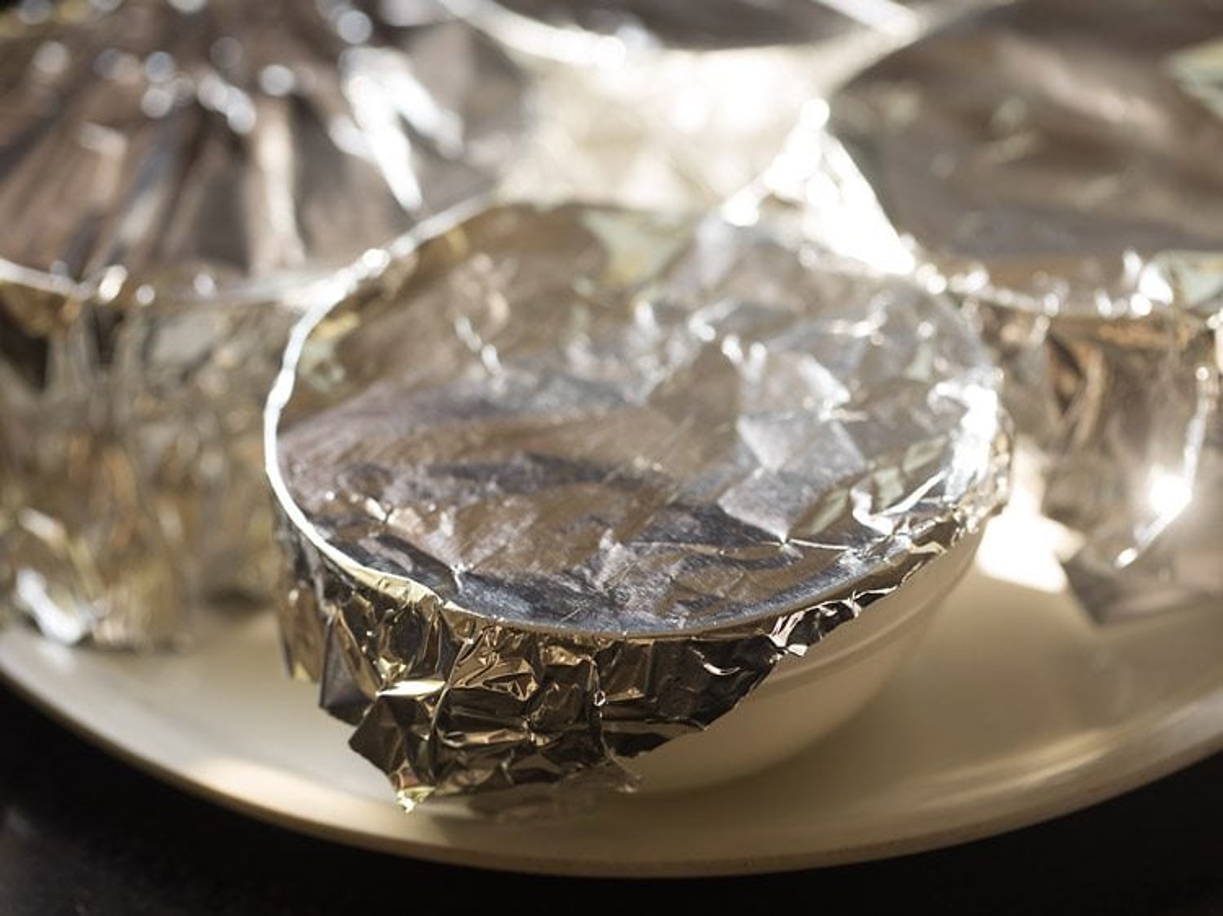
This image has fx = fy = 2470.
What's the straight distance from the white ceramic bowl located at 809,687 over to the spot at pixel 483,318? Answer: 3.7in
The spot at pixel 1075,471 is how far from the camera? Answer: 16.3in
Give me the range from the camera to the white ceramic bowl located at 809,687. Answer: 14.4in
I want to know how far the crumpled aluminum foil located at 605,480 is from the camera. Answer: 14.9in
